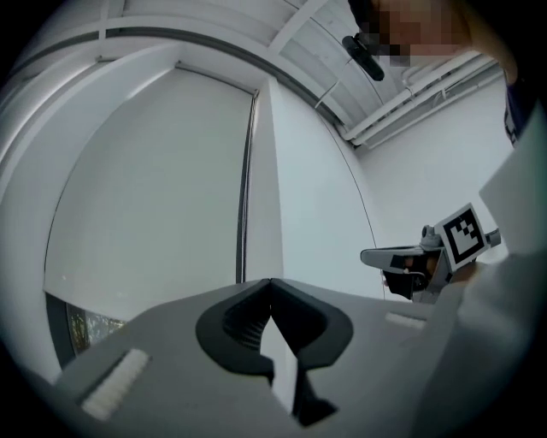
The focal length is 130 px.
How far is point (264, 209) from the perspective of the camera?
1.312 feet

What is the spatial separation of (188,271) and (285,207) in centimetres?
36.7

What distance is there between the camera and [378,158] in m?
1.327

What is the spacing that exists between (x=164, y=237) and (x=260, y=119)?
0.755 metres

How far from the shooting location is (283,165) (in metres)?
0.393

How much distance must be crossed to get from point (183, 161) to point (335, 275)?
69.6 centimetres

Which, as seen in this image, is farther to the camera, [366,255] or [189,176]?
[189,176]

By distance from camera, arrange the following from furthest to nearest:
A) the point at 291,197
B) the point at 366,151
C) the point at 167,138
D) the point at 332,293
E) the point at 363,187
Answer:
the point at 366,151, the point at 363,187, the point at 167,138, the point at 291,197, the point at 332,293

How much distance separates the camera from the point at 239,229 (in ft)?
1.621

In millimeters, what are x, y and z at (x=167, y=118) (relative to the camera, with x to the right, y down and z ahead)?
(-498, -473, 430)

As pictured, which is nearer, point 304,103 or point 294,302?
point 294,302

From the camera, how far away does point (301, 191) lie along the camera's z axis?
1.315ft

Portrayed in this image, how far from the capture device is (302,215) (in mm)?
361

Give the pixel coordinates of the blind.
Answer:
(144,196)

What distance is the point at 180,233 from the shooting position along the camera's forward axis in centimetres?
38.0

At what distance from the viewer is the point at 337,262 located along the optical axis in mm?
386

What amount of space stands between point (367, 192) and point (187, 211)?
1379 millimetres

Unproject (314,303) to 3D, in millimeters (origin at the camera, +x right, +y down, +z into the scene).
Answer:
(26, 51, 66)
